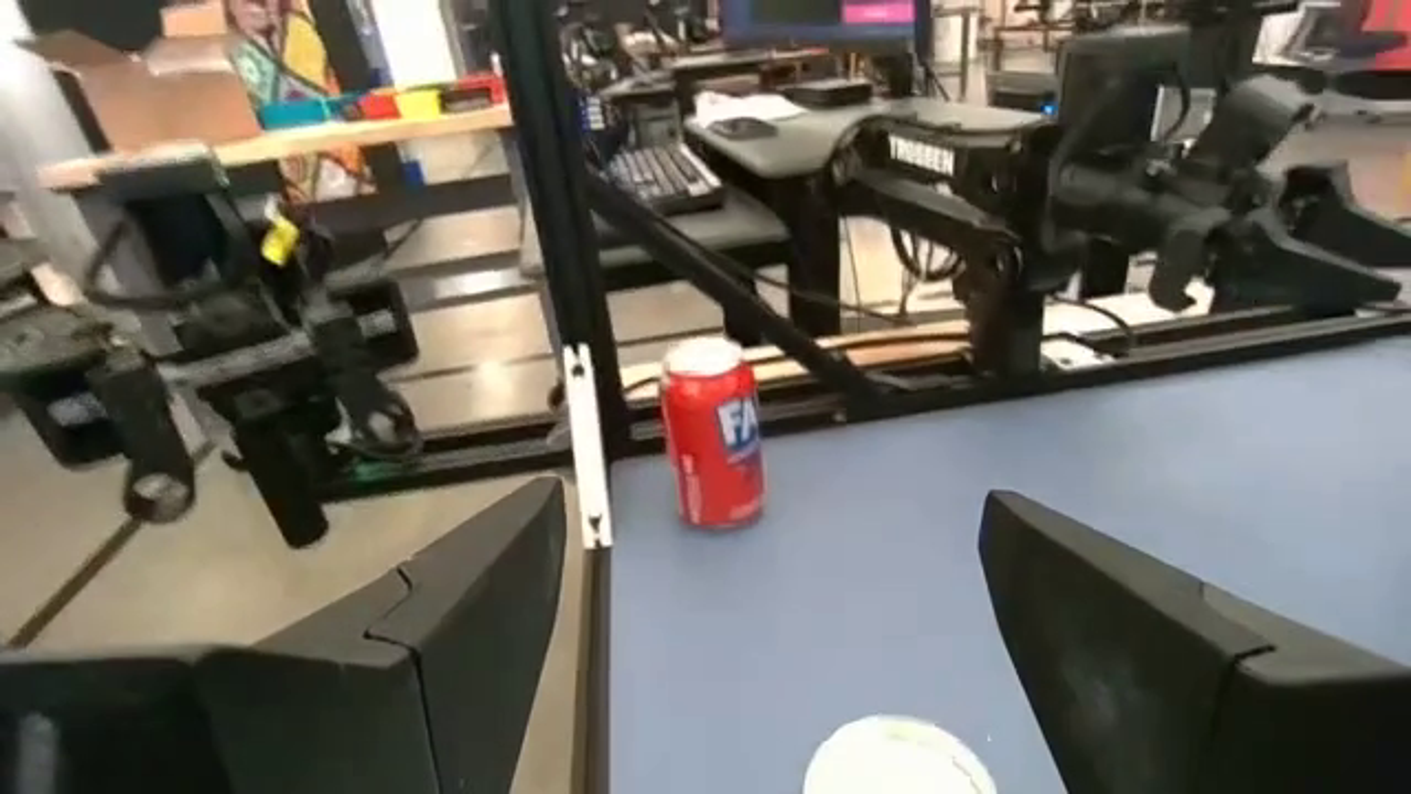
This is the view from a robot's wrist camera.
how long the red can is (cm)?
13.4 cm

the red can how wide
Answer in cm.
6.3 cm

Checking: how far is the red can from my camera right now (cm)?
46.1 cm

